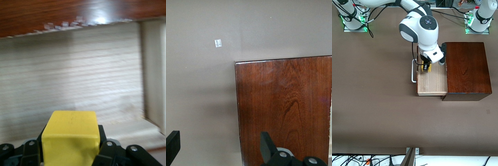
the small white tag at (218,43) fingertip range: 44.4 centimeters
